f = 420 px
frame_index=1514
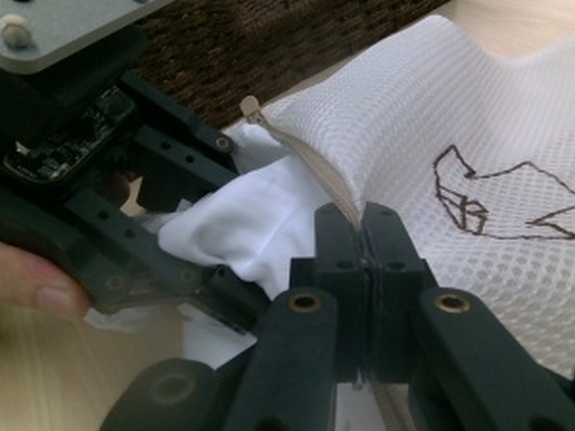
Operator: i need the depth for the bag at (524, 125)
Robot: 23.1 cm.
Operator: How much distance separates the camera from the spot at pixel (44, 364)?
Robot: 23.1 cm.
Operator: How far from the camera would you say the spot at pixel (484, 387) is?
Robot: 5.1 cm.
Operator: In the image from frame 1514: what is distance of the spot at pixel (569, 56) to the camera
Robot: 26.9 cm.
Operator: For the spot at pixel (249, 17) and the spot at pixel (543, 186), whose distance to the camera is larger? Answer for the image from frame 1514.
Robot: The spot at pixel (249, 17).
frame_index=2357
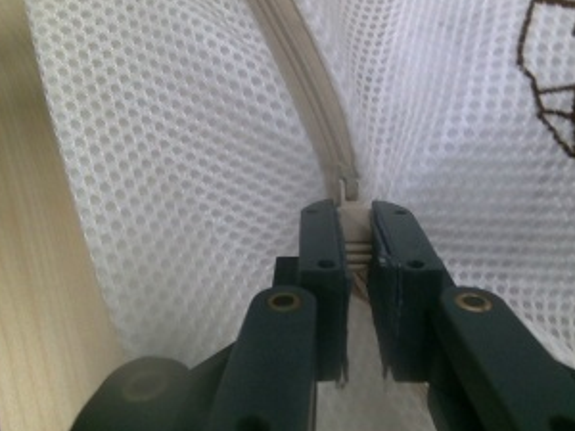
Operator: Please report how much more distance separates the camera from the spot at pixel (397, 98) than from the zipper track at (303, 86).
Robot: 2.8 cm.
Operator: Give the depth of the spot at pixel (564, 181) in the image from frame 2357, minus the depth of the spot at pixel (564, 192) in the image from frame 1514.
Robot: -8.6 cm.
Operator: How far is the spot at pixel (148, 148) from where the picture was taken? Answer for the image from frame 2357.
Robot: 11.8 cm.
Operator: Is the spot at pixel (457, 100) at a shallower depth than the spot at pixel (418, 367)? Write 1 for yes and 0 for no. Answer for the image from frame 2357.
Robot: 0
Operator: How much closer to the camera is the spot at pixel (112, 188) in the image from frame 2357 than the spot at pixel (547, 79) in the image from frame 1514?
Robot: 14.1 cm.
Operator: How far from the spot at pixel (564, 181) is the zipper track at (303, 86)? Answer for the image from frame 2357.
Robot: 7.8 cm.
